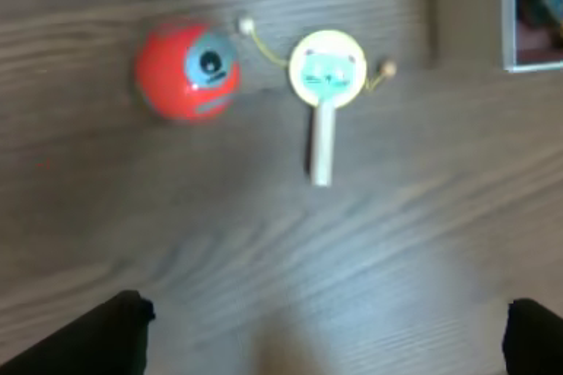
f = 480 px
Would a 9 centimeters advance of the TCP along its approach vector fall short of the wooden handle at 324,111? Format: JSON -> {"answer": true}
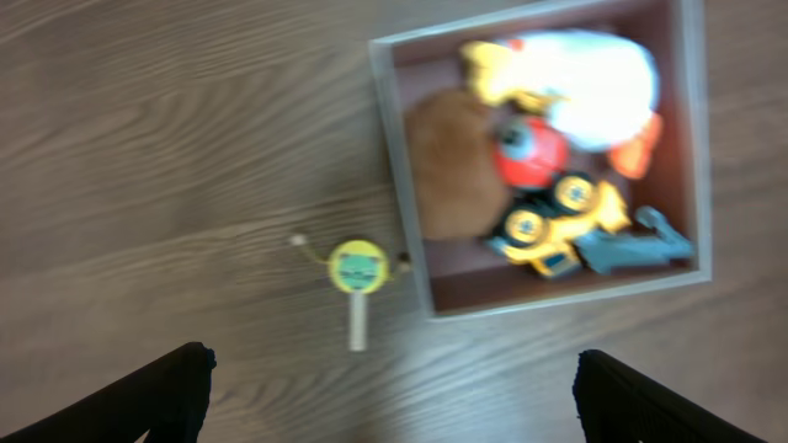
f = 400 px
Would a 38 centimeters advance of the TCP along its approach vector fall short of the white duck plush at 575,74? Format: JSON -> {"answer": false}
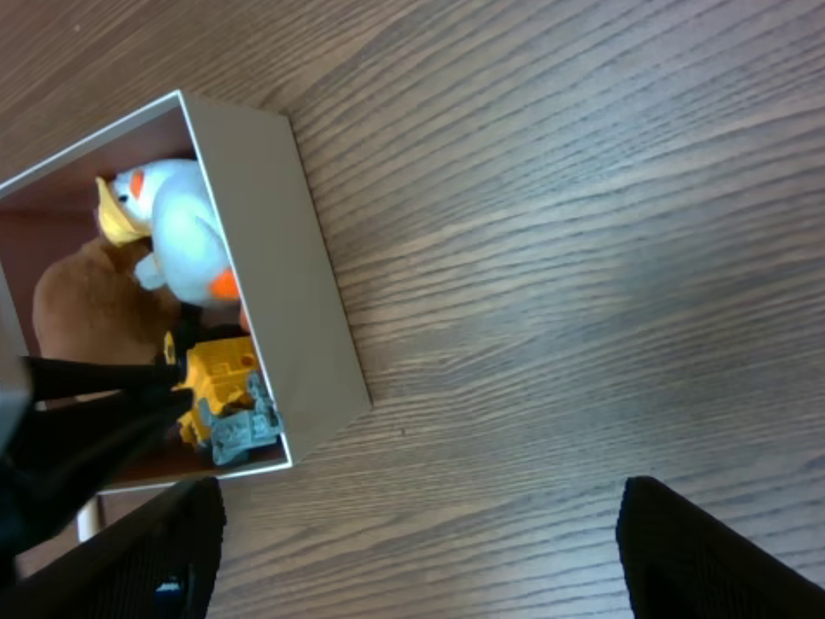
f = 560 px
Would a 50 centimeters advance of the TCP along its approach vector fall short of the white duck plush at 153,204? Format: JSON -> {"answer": false}
